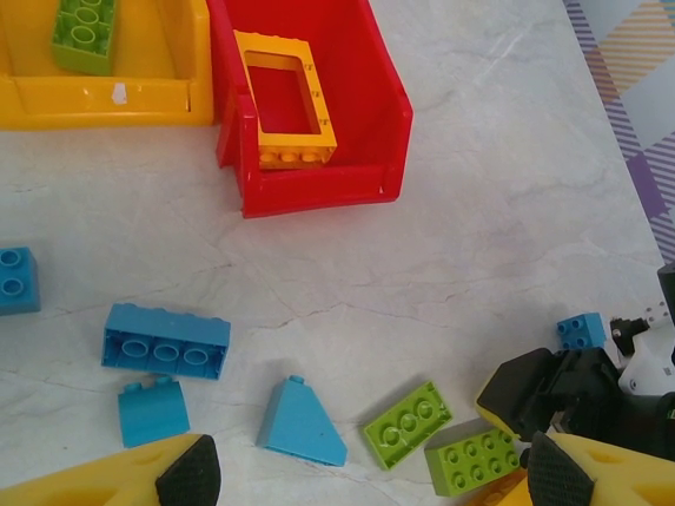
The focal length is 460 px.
- Packing a shelf left to right in the order shown in the photo, does the small blue block seen at [297, 427] go in before or after the blue brick seen at [156, 341]?
- after
- If the wrist camera rolled 180 degrees about its lens axis, on which side of the blue brick seen at [156, 341] would the small blue block seen at [297, 427] appear, left or right?
- left
